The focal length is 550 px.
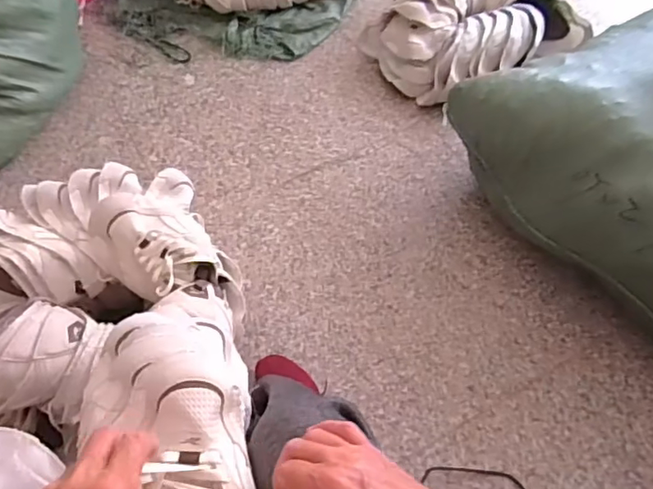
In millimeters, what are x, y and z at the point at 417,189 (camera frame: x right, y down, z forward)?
(190, -112, 1185)

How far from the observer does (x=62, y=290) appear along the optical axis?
785 millimetres

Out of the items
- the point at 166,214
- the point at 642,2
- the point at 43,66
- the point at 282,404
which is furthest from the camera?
the point at 642,2

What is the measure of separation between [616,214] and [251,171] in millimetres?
697

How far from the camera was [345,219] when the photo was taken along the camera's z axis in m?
1.13

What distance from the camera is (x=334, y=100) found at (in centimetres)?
132.4

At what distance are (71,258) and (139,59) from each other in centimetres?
76.5

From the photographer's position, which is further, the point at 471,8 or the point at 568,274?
the point at 471,8

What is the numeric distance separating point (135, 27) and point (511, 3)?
0.93 m

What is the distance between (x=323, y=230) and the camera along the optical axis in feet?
3.66

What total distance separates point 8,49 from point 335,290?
30.67 inches

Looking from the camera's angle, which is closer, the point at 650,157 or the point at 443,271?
the point at 650,157

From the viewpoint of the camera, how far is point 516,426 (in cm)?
90.5

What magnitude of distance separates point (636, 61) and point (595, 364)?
0.53 metres

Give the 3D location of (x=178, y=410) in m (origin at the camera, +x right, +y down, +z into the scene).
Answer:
(-0.113, 0.127, 0.407)

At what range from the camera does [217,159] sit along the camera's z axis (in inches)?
47.55

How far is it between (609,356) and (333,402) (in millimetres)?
705

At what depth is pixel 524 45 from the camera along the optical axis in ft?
4.29

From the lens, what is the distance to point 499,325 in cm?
101.5

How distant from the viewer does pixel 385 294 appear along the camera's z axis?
3.401 feet

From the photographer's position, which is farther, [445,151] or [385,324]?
[445,151]

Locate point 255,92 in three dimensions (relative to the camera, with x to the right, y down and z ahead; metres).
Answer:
(-0.171, -0.358, 1.328)

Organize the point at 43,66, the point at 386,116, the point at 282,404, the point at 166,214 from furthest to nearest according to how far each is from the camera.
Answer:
1. the point at 386,116
2. the point at 43,66
3. the point at 166,214
4. the point at 282,404
